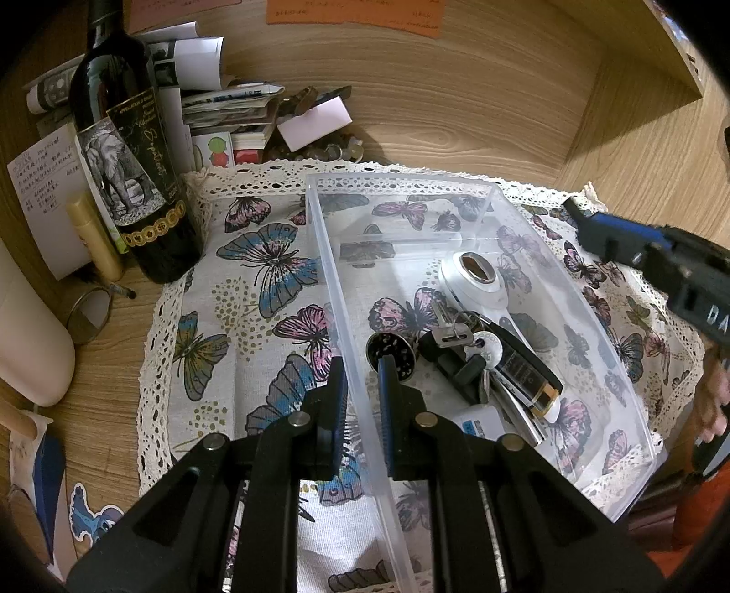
Input: The white tape roll is how far from the camera? [m]
Output: 0.188
Input: At which pixel can you see the butterfly cloth, and how far away, in m?
Output: <256, 301>, 0.198 m
